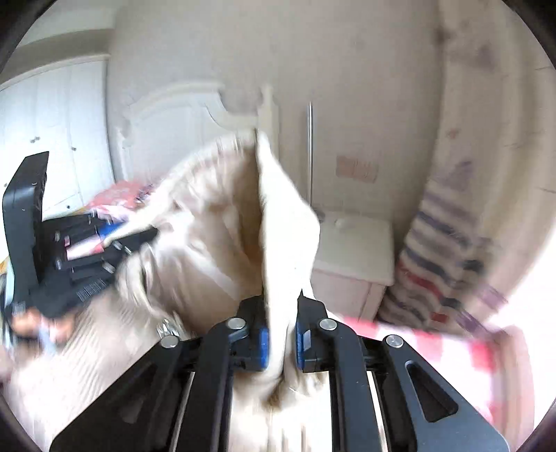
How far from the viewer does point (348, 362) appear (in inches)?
2.11

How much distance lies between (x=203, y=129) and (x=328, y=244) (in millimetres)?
884

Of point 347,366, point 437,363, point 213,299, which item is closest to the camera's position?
point 347,366

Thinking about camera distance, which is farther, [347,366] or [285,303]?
[285,303]

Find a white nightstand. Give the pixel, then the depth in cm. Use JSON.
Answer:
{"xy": [354, 250], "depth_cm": 63.1}

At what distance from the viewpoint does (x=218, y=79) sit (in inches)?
33.41

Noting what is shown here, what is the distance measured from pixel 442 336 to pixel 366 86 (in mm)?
846

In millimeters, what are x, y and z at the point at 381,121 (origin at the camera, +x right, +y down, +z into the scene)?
(402, -432, 700)

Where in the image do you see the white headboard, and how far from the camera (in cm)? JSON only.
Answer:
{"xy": [181, 128], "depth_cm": 106.0}

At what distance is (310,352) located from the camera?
0.066 meters

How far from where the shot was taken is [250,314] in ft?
0.281

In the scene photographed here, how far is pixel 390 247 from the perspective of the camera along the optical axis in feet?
2.117

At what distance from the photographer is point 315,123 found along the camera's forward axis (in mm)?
815

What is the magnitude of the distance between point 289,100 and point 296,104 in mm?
37

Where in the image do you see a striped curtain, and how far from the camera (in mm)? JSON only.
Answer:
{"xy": [448, 250], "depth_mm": 419}

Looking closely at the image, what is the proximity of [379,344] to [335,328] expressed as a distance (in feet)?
0.061

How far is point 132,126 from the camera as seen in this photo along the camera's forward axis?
1.215 meters

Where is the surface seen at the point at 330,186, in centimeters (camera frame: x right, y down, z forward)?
(22.7, -19.6, 92.6)

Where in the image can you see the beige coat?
[222,216]

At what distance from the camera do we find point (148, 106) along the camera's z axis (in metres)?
1.071

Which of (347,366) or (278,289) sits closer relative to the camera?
(347,366)
